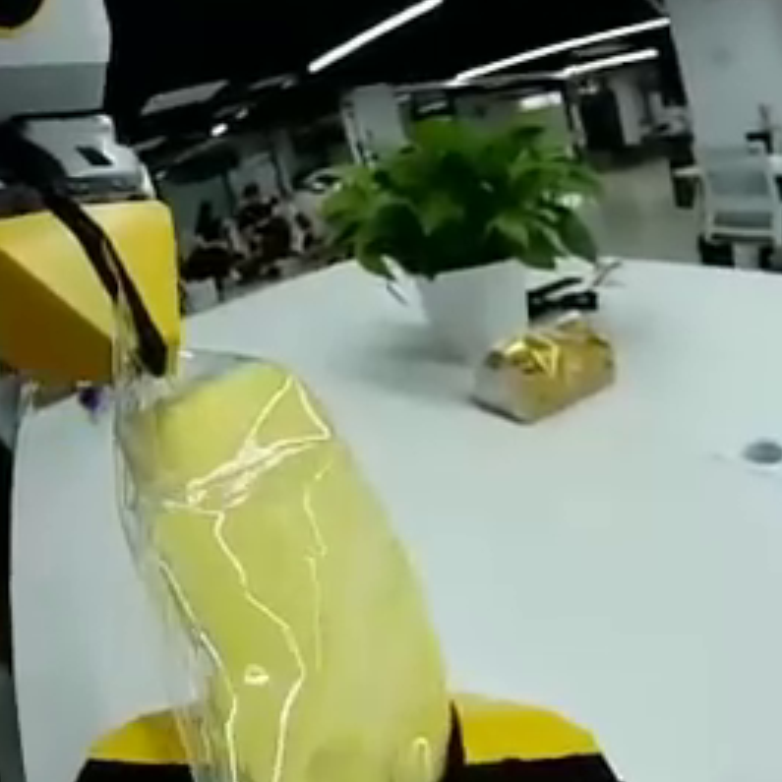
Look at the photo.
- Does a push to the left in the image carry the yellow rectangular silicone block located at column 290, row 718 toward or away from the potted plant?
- Away from.
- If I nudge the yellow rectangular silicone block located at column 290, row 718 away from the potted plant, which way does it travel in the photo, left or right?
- Left.
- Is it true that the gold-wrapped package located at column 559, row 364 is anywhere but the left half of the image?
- Yes.
